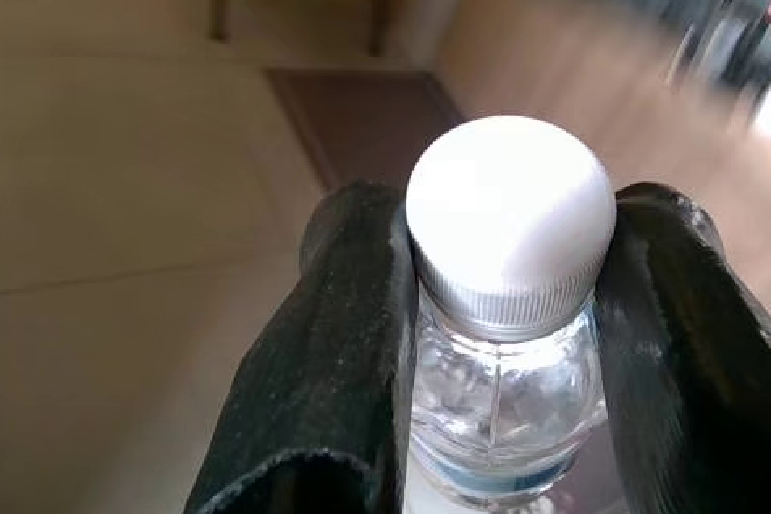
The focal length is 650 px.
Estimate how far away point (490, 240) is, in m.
0.082
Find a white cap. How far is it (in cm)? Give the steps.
Position in the image: (508, 194)
Opposite edges: (490, 116), (538, 334)
Size in the image = √((538 − 490)² + (334 − 116)²) = 223 px
Actual size ≈ 3.0 cm
Depth = focal length × actual size / size in the image = 650 × 3.0 / 223 = 8.7 cm
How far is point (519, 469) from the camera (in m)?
0.115
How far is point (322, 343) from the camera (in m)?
0.061
